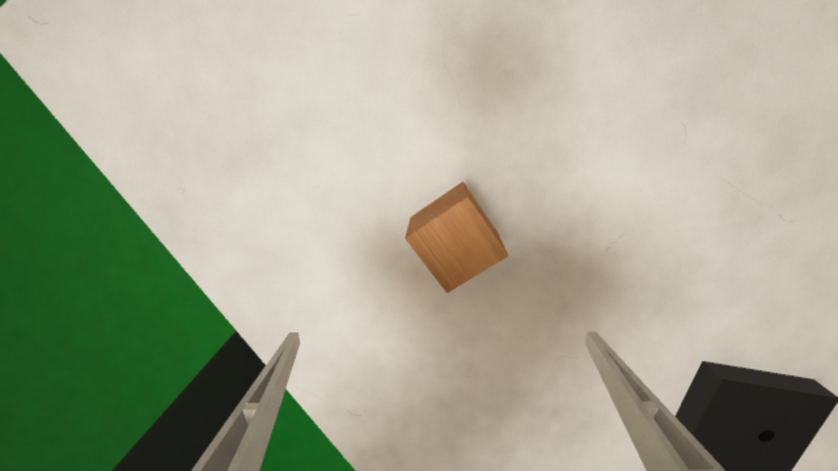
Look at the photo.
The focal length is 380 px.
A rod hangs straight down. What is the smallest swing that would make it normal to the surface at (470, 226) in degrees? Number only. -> 0
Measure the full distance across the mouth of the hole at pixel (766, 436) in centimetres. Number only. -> 1.0
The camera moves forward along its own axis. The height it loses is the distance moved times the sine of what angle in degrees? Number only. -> 70
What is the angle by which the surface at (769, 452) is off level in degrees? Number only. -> 0
